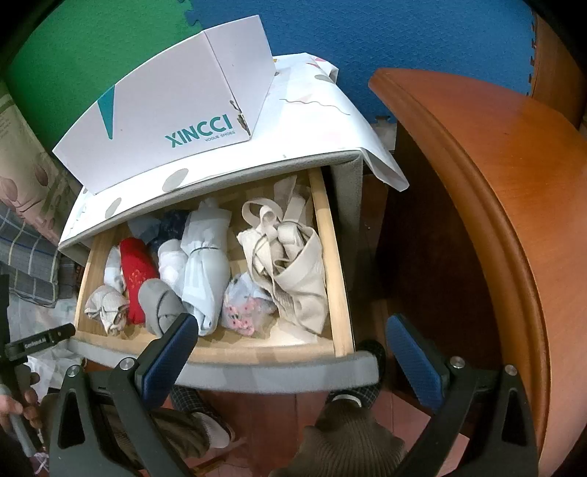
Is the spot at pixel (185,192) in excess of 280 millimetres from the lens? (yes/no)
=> No.
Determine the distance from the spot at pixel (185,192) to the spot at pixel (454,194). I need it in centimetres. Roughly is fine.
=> About 21 centimetres.
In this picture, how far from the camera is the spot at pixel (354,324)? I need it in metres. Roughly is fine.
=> About 0.52 metres.
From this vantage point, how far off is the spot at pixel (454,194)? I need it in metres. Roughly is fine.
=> About 0.11 metres.
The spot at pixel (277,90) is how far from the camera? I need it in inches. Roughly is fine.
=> About 10 inches.
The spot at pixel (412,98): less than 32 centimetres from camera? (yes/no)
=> Yes.
